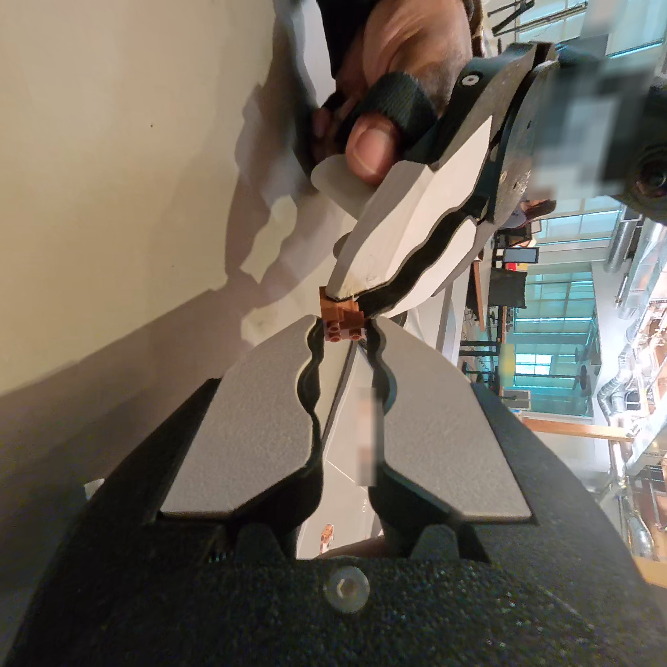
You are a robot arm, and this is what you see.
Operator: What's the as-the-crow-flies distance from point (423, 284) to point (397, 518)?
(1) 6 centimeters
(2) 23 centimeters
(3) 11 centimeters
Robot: 3
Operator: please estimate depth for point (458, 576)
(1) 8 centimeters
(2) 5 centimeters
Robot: 2
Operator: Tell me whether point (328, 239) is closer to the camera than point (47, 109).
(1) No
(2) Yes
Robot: 1
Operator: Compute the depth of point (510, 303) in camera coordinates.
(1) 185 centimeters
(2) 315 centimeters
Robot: 2
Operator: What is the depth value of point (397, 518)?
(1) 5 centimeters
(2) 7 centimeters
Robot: 2
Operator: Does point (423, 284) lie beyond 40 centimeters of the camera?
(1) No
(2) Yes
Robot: 1
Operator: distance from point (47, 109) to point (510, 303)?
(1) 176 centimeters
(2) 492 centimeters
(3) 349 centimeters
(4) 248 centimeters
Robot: 3
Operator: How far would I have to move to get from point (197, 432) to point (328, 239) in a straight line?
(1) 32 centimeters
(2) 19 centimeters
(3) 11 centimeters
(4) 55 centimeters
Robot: 2
